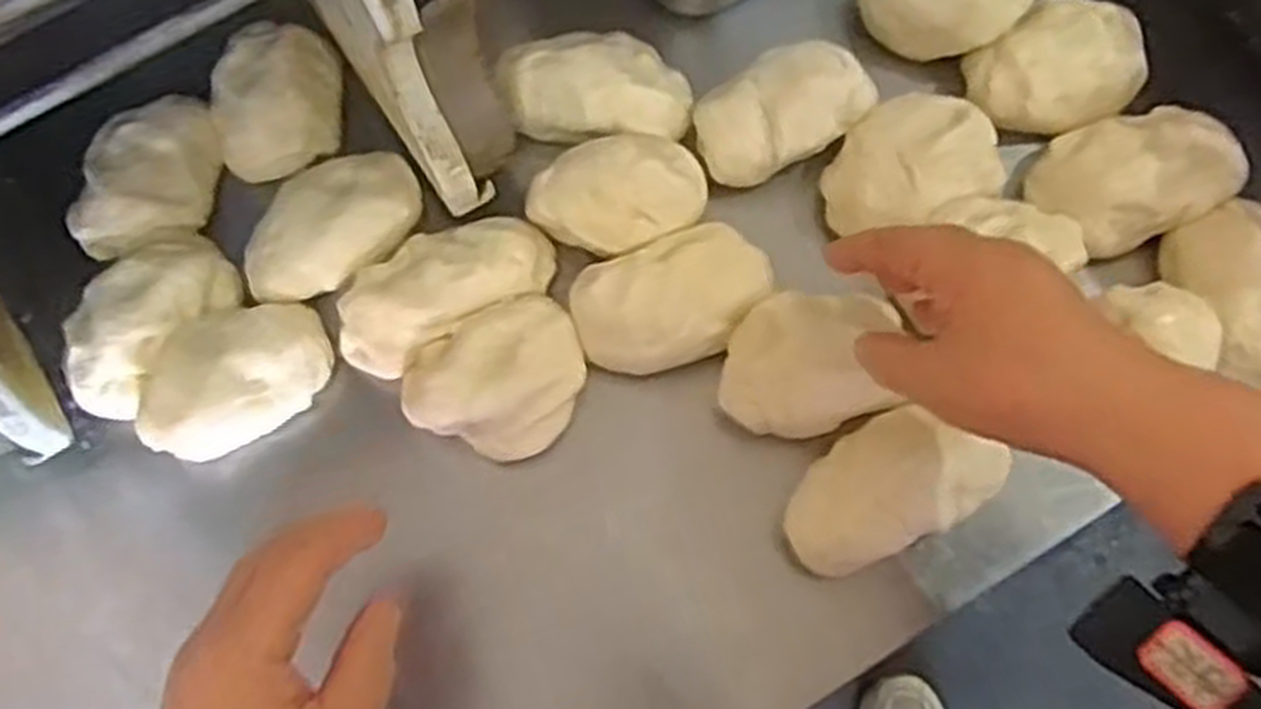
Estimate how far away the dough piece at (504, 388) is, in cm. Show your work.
Edge pixels: (401, 378), (586, 378)
True size ≈ 8.4 cm
Size in the image = 586 − 401 = 185 px
Focal length ≈ 1090 px
Depth = focal length × true size / size in the image = 1090 × 8.4 / 185 = 49.5 cm
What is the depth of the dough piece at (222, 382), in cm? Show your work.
Edge pixels: (134, 425), (325, 329)
True size ≈ 9.9 cm
Size in the image = √((325 − 134)² + (425 − 329)²) = 214 px
Depth = focal length × true size / size in the image = 1090 × 9.9 / 214 = 50.4 cm
